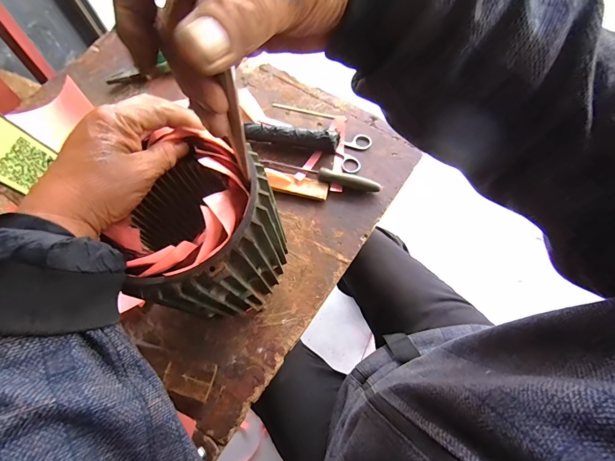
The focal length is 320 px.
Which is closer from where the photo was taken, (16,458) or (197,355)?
(16,458)

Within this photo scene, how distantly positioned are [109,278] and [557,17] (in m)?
0.334

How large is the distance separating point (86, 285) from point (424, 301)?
19.02 inches

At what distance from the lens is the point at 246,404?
43.9 cm

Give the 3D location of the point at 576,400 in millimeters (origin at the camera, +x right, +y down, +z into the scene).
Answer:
(138, 87, 164)

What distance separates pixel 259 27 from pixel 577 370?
271 mm

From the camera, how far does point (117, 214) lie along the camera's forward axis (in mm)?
256

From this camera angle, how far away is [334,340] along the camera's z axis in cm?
101.5

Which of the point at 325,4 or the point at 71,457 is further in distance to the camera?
the point at 71,457

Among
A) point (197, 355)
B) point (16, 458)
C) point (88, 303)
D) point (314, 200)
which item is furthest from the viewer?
point (314, 200)

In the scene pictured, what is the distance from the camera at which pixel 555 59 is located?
0.598 feet

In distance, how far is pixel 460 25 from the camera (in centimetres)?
17.5

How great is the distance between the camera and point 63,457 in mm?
181

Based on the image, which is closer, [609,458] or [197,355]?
[609,458]

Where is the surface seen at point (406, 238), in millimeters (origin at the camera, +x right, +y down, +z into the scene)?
(217, 17, 703)

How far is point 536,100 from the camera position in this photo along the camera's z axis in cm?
19.0

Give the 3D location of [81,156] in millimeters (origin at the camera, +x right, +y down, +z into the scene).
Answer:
(-167, -54, 237)

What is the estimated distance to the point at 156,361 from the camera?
17.62 inches

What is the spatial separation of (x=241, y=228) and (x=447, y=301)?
41.6 cm

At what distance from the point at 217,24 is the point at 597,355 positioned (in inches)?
11.12

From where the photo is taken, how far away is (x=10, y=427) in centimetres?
17.1

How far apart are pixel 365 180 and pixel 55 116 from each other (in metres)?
0.524

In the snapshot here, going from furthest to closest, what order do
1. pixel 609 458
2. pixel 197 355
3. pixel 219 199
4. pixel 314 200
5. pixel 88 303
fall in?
pixel 314 200 > pixel 197 355 > pixel 219 199 > pixel 88 303 > pixel 609 458
